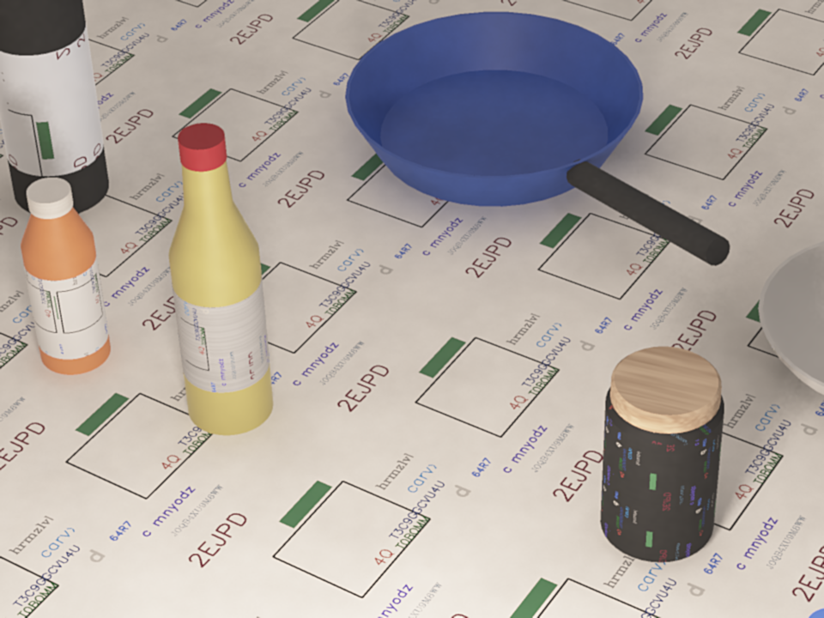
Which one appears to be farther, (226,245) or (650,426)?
(226,245)

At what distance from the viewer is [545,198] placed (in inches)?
65.44

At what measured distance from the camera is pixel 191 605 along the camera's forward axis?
1343 mm

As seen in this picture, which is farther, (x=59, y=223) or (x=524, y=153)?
(x=524, y=153)

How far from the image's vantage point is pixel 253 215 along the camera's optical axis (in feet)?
5.44

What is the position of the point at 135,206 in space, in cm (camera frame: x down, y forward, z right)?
(-8.1, 167.2, -21.9)

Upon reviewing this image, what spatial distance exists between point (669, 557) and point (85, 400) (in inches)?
17.01

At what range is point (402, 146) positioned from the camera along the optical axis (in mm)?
1718

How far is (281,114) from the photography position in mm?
1765

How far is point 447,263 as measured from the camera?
160.6 centimetres

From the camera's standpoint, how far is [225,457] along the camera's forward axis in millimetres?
1447

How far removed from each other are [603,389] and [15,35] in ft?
1.65

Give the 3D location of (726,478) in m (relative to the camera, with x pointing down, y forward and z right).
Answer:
(0.114, 1.419, 0.211)

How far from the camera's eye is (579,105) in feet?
5.76

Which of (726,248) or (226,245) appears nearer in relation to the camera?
(226,245)

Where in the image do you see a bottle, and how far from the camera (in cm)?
[218,294], 138.5 cm

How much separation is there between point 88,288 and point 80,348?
0.05 metres

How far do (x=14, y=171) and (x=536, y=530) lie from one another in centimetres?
53.7
